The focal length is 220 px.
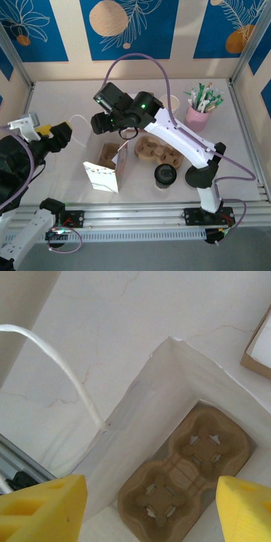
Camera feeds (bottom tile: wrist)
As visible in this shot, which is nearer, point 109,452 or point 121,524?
point 109,452

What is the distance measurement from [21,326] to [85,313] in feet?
0.640

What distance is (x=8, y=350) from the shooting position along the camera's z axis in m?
0.573

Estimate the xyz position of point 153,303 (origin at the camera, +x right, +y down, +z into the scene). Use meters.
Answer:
(0.037, -0.204, 0.436)

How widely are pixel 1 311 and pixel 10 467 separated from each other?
1.155ft

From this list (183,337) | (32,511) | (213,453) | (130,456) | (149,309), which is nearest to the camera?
(32,511)

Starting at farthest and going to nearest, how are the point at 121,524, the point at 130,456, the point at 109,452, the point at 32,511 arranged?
the point at 121,524 > the point at 130,456 > the point at 109,452 > the point at 32,511

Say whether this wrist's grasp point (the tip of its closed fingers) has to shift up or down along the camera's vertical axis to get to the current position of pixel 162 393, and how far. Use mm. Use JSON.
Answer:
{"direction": "up", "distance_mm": 46}

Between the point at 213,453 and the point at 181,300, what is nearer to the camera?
the point at 213,453

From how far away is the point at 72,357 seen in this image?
1.591 ft

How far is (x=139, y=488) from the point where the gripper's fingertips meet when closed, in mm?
254

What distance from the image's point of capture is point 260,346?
0.316 meters

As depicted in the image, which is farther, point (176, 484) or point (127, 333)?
point (127, 333)

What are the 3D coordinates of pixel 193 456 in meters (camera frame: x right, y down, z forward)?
(0.095, 0.082, 0.358)

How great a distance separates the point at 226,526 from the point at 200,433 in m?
0.286

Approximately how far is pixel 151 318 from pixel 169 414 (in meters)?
0.243

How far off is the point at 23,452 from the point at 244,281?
558 mm

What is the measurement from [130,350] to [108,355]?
0.048 m

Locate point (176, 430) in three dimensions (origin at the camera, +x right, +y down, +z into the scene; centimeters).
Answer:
(6.2, 3.7, 33.5)

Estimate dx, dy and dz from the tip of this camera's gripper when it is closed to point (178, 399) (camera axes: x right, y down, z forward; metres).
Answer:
(0.045, -0.041, 0.171)

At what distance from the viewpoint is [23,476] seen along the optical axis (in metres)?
0.480

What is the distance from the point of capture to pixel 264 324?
1.044ft

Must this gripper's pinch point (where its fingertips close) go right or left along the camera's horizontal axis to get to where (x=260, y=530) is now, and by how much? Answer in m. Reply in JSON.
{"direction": "right", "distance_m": 0.027}

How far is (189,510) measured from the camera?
0.306 meters

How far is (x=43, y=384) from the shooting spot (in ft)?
1.649

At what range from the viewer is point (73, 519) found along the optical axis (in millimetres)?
82

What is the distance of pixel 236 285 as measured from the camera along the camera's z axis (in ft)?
1.261
